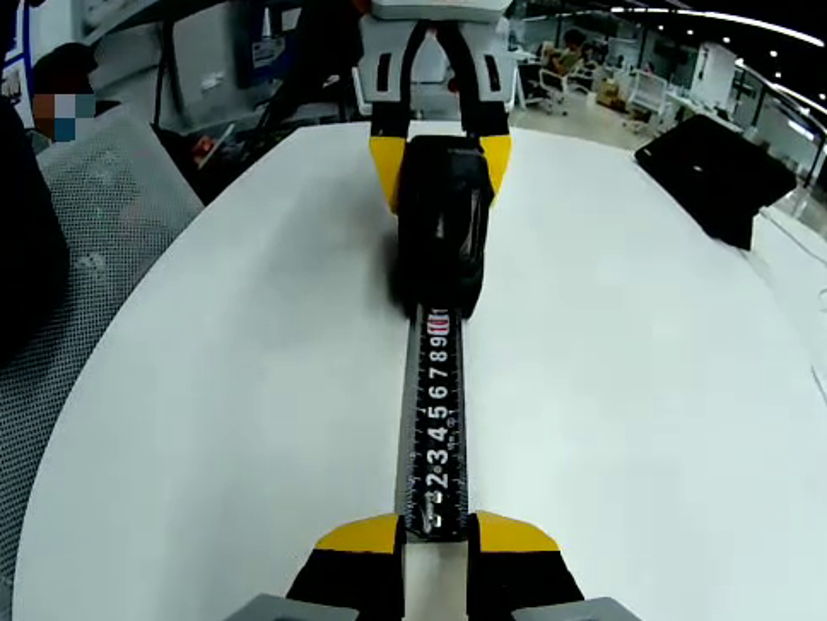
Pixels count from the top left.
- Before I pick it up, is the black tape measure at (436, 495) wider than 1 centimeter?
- yes
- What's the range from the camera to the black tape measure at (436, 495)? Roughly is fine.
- 0.12 meters, roughly.
